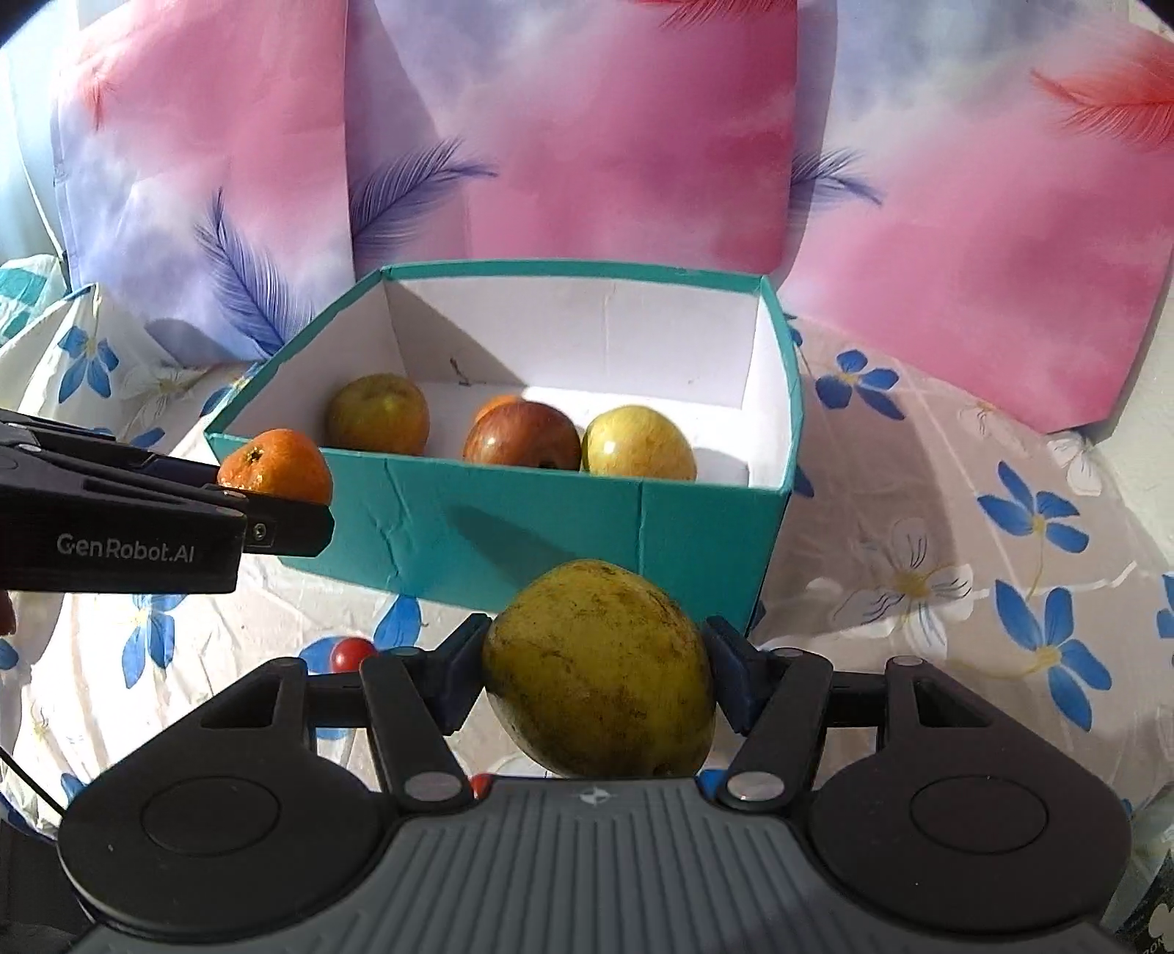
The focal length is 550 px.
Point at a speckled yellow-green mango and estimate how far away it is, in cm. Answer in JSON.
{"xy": [596, 667], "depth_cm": 10.5}
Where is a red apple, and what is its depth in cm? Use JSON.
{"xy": [519, 432], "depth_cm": 28.6}
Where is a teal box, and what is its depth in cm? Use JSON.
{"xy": [585, 339], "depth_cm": 38.3}
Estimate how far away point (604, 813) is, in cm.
5.3
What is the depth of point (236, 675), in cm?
25.0
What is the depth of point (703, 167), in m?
0.411
